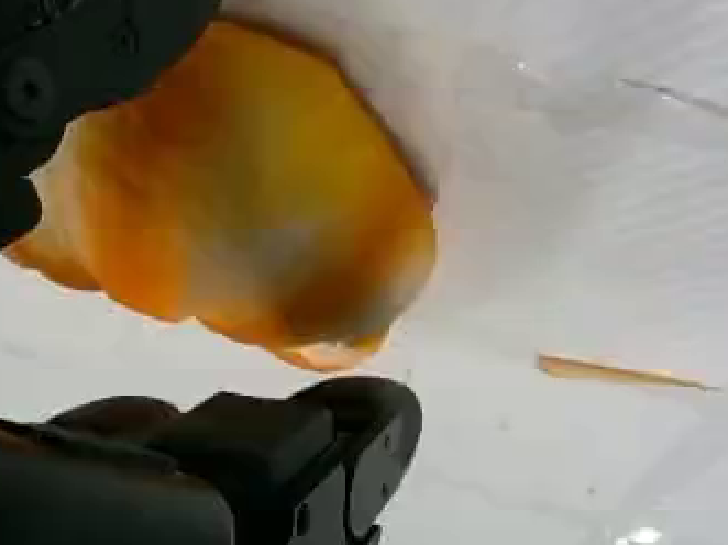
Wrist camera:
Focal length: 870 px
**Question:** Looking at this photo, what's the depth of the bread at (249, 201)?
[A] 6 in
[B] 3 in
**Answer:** A

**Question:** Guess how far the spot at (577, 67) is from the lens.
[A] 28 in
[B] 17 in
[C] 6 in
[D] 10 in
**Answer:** C

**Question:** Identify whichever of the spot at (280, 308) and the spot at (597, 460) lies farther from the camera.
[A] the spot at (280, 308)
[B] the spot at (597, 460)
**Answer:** B

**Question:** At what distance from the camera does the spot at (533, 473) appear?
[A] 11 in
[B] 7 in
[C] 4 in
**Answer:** A

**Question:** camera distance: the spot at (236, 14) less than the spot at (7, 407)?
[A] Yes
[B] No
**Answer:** A

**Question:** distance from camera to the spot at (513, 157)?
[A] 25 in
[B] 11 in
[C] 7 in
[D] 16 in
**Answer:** C

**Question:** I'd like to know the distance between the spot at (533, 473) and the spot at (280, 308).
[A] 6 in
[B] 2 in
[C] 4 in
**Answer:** A

